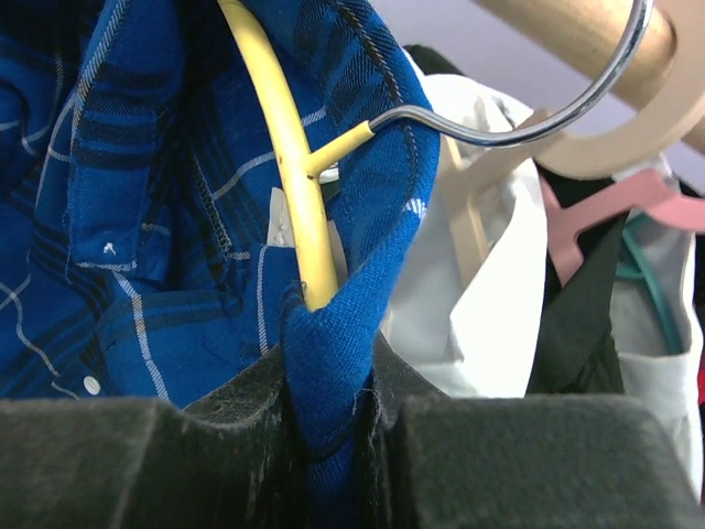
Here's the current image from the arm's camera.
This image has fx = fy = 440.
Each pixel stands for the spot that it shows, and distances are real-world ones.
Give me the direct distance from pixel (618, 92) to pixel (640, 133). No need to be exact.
around 22 millimeters
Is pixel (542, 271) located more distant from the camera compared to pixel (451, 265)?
nope
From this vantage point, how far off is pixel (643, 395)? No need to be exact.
around 236 millimeters
